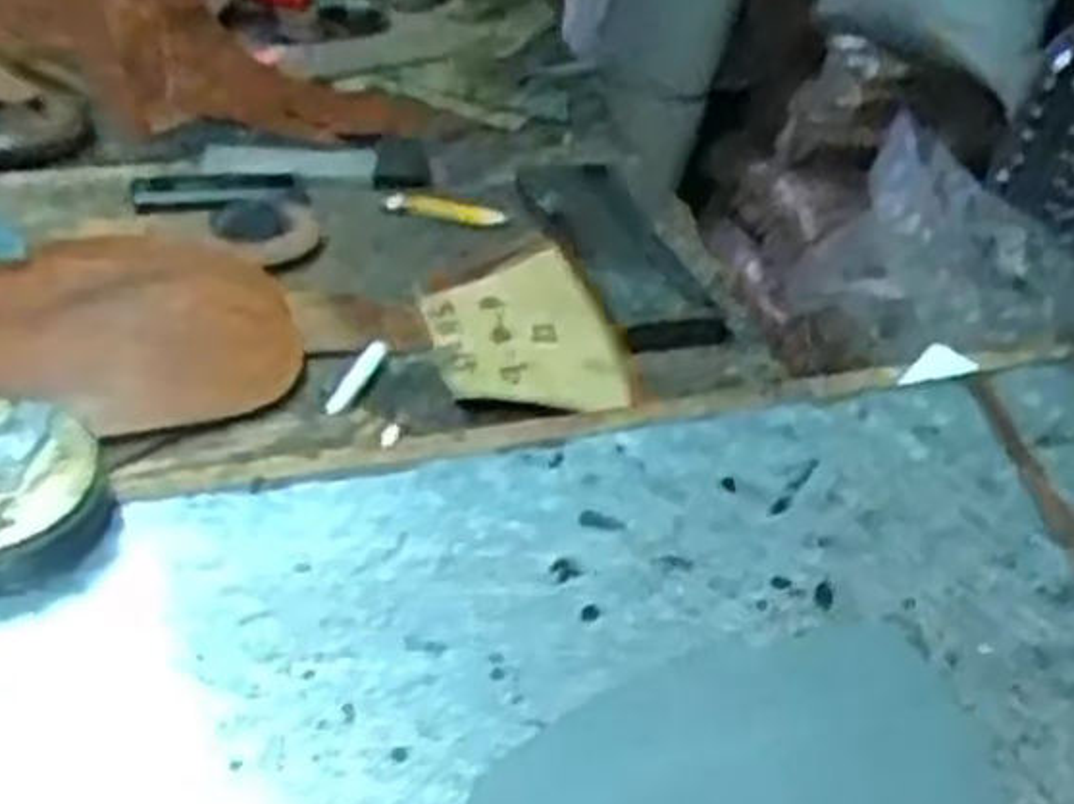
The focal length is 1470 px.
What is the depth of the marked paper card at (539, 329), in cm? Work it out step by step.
Edges: (526, 251), (598, 414)
Real size ≈ 7.8 cm
Apparent size = √((598 - 526)² + (414 - 251)²) = 178 px
Depth = focal length × real size / apparent size = 1470 × 7.8 / 178 = 64.4 cm
